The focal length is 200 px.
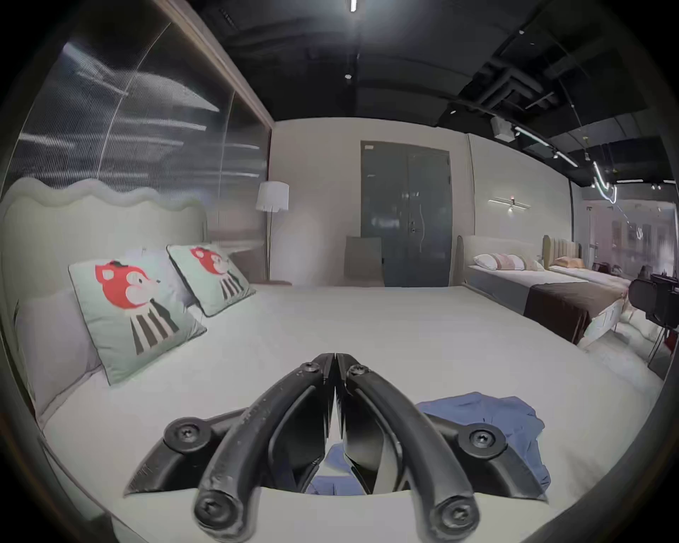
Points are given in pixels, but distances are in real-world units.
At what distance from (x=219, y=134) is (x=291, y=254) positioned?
1.82 metres

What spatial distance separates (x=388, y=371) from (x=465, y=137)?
12.703 ft

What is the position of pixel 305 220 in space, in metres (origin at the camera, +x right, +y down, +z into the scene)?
(-0.489, -0.720, 2.753)

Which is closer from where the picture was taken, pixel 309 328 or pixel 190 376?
pixel 190 376

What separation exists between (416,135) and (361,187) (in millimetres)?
1310

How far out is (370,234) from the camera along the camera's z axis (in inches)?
110.71

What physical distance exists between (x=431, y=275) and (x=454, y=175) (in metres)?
1.67

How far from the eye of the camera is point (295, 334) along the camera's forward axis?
25.90 inches

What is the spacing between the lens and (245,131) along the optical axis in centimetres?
185.0

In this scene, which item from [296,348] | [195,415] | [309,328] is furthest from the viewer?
[309,328]

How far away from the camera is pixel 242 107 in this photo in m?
1.64

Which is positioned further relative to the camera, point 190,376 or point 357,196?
point 357,196

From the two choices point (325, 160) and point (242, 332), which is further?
point (325, 160)

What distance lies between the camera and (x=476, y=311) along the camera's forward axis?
0.83 m

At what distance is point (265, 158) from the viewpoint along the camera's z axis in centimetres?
254.9

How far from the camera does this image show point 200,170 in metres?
1.24

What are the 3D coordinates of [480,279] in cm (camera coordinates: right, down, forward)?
(185.2, 10.7, 225.0)

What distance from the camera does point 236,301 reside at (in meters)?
0.94

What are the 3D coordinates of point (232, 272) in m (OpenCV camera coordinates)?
(-0.588, 0.007, 1.006)

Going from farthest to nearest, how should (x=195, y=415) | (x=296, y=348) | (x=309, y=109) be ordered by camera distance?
(x=309, y=109) > (x=296, y=348) > (x=195, y=415)

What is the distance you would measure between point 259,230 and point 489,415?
2.77 meters

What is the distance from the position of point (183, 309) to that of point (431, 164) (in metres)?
3.37

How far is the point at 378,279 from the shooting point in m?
1.93
